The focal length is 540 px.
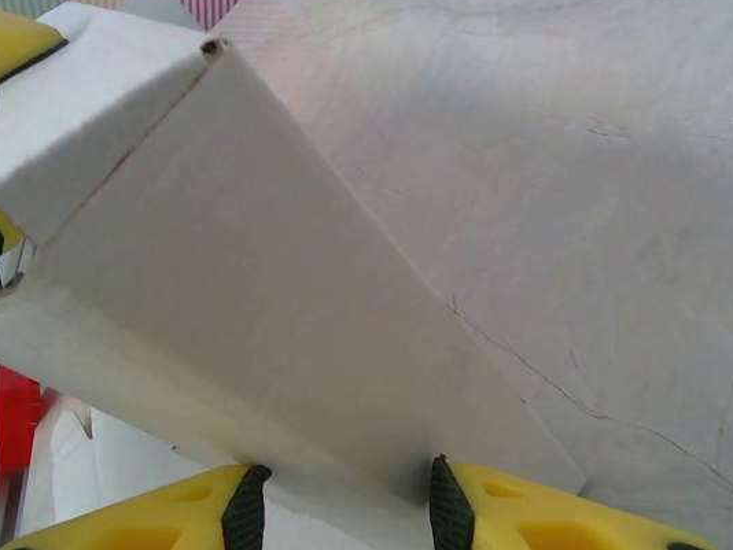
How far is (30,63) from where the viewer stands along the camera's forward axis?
9.9 centimetres

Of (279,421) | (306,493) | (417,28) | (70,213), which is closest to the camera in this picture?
(70,213)

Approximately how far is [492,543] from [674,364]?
9.9 cm

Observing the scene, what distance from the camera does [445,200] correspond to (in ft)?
0.722

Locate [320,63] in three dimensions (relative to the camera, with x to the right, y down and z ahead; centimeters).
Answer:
(-3.1, -14.2, 36.4)

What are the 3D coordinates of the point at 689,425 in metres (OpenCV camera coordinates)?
(0.076, 0.036, 0.129)

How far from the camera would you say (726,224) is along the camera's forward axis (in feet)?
0.493

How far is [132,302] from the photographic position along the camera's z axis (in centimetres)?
5.9

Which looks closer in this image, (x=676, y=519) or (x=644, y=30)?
(x=676, y=519)

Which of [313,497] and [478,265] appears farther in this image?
[478,265]

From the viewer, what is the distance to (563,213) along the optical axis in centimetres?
18.3

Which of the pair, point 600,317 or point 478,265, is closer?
point 600,317

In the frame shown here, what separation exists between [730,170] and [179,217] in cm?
15.9

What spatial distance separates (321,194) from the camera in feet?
0.241

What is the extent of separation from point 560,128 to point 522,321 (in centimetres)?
8.1

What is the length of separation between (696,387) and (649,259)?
0.040m

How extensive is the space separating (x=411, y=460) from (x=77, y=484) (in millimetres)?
245

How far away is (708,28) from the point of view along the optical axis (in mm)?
190

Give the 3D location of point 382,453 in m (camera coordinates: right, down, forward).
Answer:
(0.003, 0.029, 0.087)

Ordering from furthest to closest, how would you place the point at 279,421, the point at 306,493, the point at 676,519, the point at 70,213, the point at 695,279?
the point at 695,279, the point at 676,519, the point at 306,493, the point at 279,421, the point at 70,213

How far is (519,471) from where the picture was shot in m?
0.114

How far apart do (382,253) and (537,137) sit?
0.149 meters

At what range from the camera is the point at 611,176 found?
18.0 cm
